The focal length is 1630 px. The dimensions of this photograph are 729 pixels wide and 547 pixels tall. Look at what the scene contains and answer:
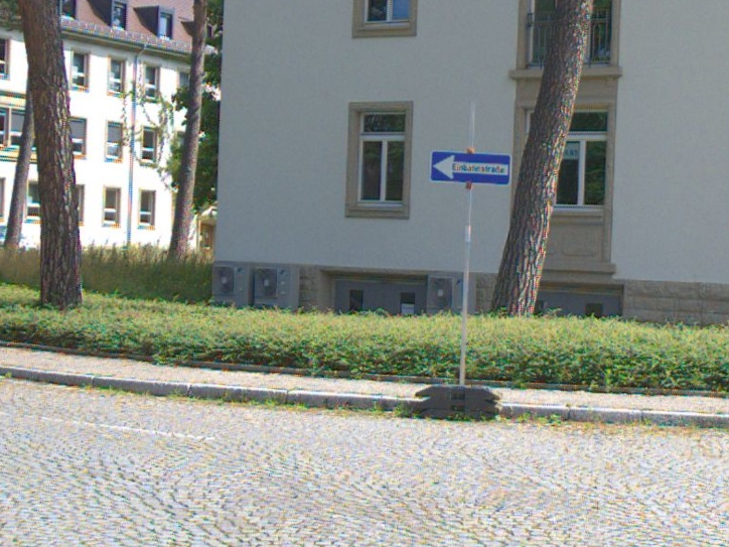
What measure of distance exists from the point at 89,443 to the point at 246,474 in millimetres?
1923

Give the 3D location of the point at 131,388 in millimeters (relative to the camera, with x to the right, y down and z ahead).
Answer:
(-2437, 1145, 17113)

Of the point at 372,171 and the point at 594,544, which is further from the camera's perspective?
the point at 372,171

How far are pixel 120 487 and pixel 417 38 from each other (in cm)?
2351

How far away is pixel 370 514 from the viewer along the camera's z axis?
937 cm

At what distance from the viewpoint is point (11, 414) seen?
13.9 metres

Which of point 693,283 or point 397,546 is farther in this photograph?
point 693,283

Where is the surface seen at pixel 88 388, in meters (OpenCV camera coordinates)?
(-2.93, 1.16, 17.34)

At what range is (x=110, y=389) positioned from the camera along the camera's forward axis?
17.2 meters

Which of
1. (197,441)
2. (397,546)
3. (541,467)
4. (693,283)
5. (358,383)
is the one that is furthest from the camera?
(693,283)

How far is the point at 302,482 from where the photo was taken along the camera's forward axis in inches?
410

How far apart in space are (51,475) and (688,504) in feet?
13.3

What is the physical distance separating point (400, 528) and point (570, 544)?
0.95 metres

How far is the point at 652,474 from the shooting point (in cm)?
1144

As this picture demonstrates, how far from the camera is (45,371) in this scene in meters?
17.9

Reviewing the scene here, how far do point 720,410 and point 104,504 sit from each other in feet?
27.5

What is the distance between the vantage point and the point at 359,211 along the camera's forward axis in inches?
1314

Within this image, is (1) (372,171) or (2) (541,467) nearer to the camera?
(2) (541,467)

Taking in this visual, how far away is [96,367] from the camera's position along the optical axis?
60.4 ft

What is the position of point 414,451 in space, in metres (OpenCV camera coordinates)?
(0.38, 1.29, 12.32)

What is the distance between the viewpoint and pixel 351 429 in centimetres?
1370

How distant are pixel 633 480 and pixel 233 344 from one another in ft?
27.5

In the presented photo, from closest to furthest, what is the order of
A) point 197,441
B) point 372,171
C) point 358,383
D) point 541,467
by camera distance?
point 541,467
point 197,441
point 358,383
point 372,171
